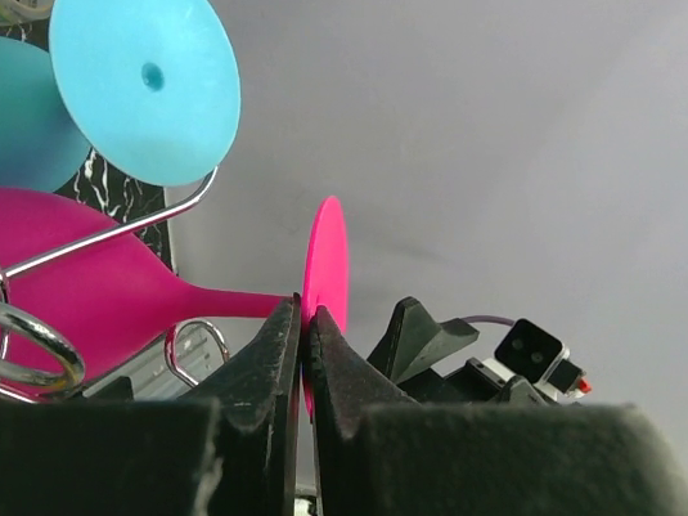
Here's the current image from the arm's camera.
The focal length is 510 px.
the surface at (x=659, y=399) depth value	62.1 cm
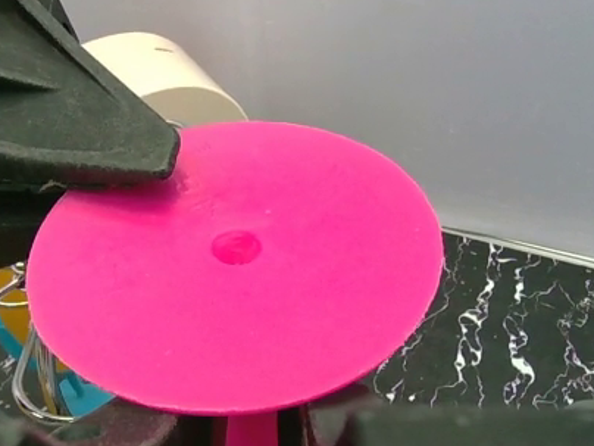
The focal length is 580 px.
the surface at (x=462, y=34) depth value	63.7 cm
